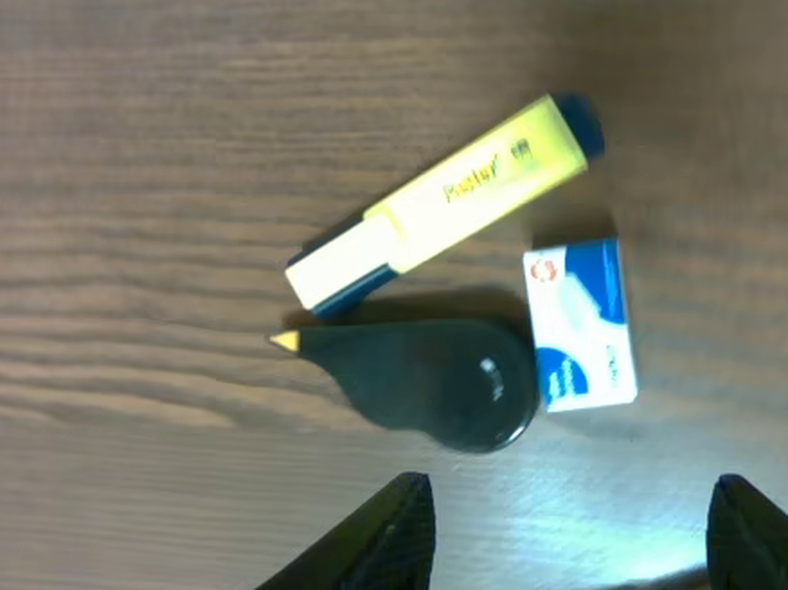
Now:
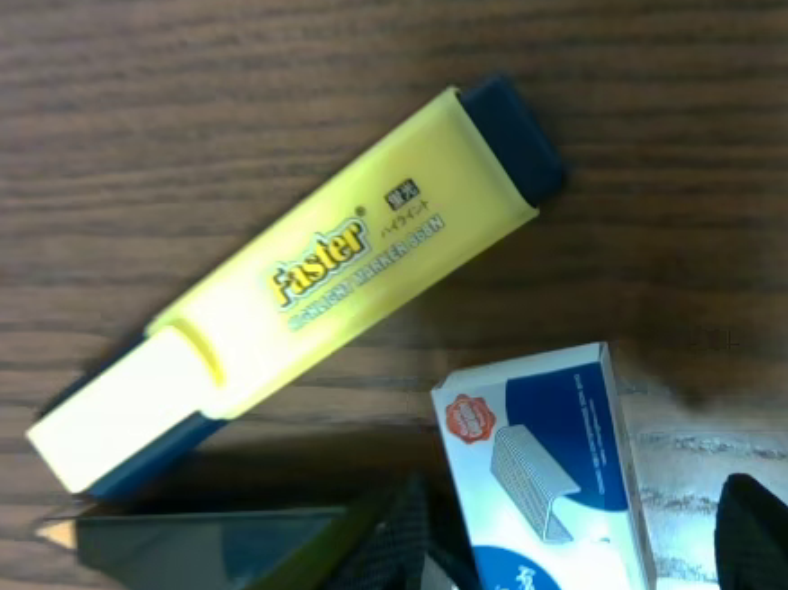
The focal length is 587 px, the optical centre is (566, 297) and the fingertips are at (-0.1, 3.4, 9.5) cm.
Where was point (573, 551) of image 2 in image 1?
[595, 346]
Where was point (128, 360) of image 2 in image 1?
[351, 231]
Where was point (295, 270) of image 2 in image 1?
[456, 185]
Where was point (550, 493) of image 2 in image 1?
[586, 311]
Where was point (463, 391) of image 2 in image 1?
[540, 257]
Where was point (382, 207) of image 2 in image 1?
[508, 155]
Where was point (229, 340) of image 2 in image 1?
[412, 222]
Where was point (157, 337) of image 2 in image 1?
[369, 219]
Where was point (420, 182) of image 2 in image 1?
[530, 143]
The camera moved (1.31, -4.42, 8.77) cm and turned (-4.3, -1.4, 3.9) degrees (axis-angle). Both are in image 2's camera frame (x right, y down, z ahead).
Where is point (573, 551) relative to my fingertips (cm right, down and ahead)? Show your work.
Match in image 1: (595, 346)
Lens distortion: small
Without the rotation = (595, 346) rotated by (4.3, 1.4, -3.9) degrees = (611, 299)
Shift in y = 299 − 551 = -252 px
Pixels from centre = 299 − 297 = 2 px
Depth = (focal length × move down − pixels from centre × move ahead) ÷ shift = (587 × (-4.42) − 2 × 8.77) ÷ (-252) = (-2594.54 − 17.54) ÷ (-252) = -2612.08 ÷ (-252) = 10.4 cm
Right of the camera = (x − centre x) × depth ÷ focal length = (573 − 566) × 10.4 ÷ 587 = 0.1 cm
Down from the camera = (y − centre y) × depth ÷ focal length = (551 − 297) × 10.4 ÷ 587 = 4.5 cm
From the fingertips = (right, down, depth) − fingertips = (0.1, 4.5, 10.4) − (-0.1, 3.4, 9.5) = (0.2, 1.1, 0.9) cm
Is that point where the fingertips would close? maybe
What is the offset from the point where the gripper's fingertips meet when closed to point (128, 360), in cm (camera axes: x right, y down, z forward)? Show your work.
Match in image 1: (351, 231)
Lens distortion: small
Without the rotation = (351, 231) rotated by (4.3, 1.4, -3.9) degrees = (360, 201)
Shift in x = 360 − 128 = 232 px
Pixels from centre = 360 − 566 = -206 px
Depth = (focal length × move right − pixels from centre × move ahead) ÷ shift = (587 × 1.31 − (-206) × 8.77) ÷ 232 = (768.97 − (-1806.62)) ÷ 232 = 2575.59 ÷ 232 = 11.1 cm
Right of the camera = (x − centre x) × depth ÷ focal length = (128 − 566) × 11.1 ÷ 587 = -8.3 cm
Down from the camera = (y − centre y) × depth ÷ focal length = (360 − 297) × 11.1 ÷ 587 = 1.2 cm
From the fingertips = (right, down, depth) − fingertips = (-8.3, 1.2, 11.1) − (-0.1, 3.4, 9.5) = (-8.2, -2.2, 1.6) cm
Is that point where the fingertips would close? no
